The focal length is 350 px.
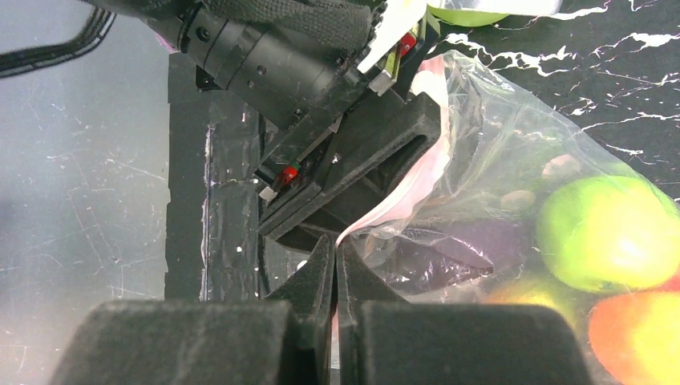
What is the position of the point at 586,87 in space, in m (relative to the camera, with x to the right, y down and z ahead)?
(0.221, -0.097, 0.309)

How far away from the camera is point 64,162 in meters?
0.46

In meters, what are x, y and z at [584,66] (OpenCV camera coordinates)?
(0.221, -0.118, 0.311)

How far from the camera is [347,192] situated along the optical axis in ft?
0.52

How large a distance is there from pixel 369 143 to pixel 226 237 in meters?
0.30

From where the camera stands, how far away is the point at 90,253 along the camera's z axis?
1.426 feet

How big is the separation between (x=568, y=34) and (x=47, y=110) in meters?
0.64

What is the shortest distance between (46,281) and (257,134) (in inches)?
13.58

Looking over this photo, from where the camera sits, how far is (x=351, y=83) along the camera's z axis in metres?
0.13

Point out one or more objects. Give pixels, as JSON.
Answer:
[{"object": "green round fruit", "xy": [609, 233]}]

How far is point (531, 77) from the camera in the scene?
322 mm

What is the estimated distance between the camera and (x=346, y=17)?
0.406 ft

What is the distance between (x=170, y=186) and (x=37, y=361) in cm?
28.9

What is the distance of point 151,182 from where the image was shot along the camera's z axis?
0.42 metres

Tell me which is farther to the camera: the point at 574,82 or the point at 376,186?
the point at 574,82

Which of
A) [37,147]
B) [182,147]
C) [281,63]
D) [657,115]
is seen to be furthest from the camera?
[37,147]

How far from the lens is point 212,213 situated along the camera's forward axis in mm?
396

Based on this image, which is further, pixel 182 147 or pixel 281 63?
pixel 182 147
